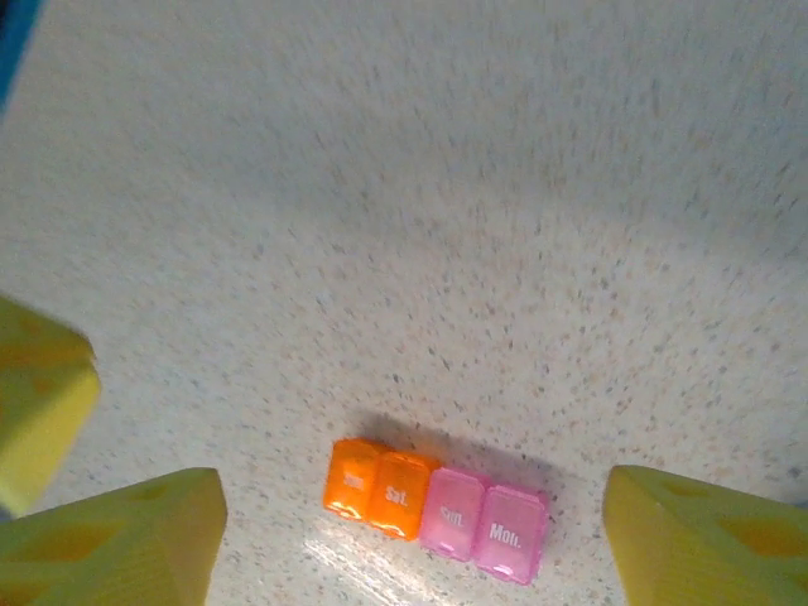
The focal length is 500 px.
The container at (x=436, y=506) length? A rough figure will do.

Best guess, 11 centimetres.

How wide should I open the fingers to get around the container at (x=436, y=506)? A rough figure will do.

The container at (x=436, y=506): about 4 centimetres.

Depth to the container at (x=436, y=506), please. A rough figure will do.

The depth is 24 centimetres.

